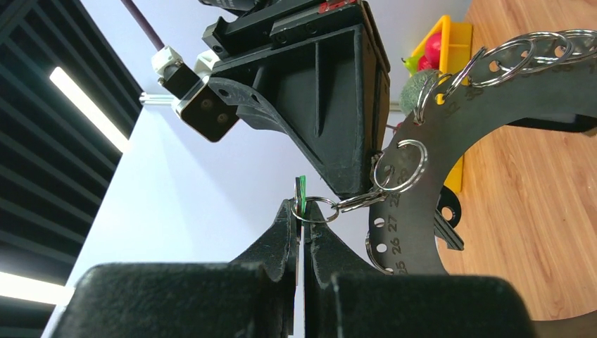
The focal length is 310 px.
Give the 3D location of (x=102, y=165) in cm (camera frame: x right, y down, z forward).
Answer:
(-165.4, -5.6, 247.6)

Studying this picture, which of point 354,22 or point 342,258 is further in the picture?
point 354,22

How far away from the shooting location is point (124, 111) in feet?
8.81

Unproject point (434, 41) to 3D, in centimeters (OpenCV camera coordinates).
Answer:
(27.7, -27.6, 64.1)

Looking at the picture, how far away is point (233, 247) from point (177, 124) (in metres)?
0.47

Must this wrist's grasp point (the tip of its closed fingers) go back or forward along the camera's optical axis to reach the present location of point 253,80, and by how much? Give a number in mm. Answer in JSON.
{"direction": "forward", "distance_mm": 31}

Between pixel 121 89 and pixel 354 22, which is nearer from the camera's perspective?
pixel 354 22

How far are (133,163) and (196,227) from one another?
1.044 ft

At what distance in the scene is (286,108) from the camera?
6.38 inches

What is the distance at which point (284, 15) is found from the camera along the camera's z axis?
0.16 meters

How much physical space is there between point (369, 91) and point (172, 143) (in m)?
0.95

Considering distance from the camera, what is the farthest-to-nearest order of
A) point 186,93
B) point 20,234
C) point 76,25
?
point 76,25
point 20,234
point 186,93

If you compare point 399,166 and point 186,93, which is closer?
point 399,166

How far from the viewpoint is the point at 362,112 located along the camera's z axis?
0.446 ft

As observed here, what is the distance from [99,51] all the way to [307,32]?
2.95m

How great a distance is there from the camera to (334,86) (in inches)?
5.94

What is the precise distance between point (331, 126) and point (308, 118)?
0.58 inches

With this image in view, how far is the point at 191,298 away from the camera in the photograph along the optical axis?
0.03m

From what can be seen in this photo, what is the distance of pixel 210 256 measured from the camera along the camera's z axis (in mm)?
787

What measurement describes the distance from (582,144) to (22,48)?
9.153 ft

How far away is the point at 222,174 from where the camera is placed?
0.91 metres

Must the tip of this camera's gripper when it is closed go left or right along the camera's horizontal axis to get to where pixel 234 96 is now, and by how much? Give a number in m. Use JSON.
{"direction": "left", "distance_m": 0.040}

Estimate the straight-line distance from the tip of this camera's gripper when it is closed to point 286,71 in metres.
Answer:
0.08

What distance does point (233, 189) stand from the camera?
2.890 ft

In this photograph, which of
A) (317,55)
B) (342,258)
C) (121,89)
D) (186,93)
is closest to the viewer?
(342,258)

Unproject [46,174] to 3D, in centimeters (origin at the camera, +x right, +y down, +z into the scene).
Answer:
(-181.0, 1.7, 211.1)

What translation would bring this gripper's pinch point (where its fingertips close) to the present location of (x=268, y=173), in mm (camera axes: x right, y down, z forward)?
(-103, -13, 750)
